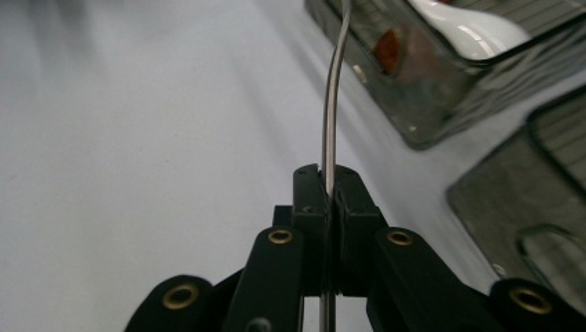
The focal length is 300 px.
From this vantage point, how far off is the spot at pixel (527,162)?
Somewhere near 105 millimetres.
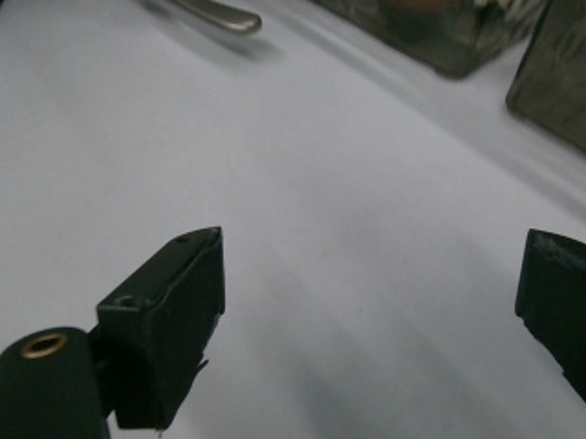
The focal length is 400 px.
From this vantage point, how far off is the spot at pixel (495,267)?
Somewhere near 137 millimetres.
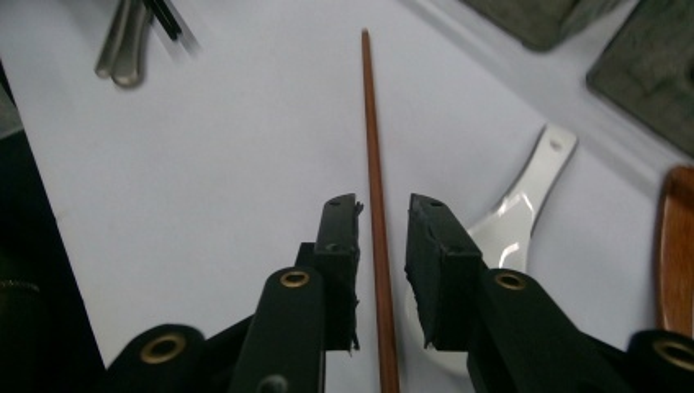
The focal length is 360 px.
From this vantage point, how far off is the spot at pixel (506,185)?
Somewhere near 171 millimetres.
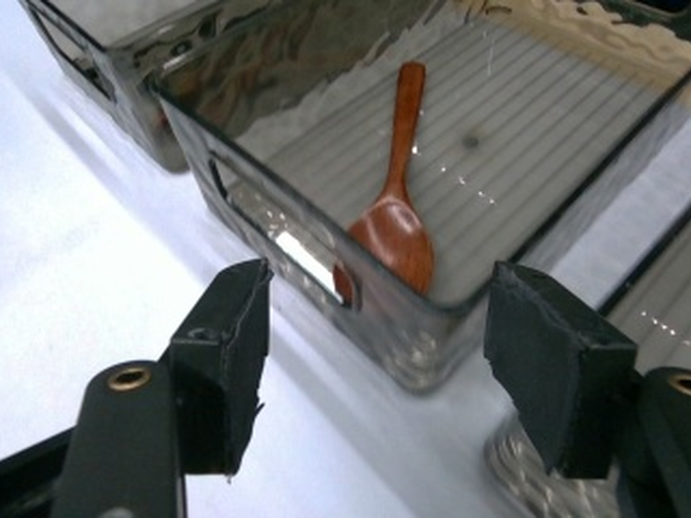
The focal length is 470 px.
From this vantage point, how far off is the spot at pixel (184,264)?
Somewhere near 226 millimetres.
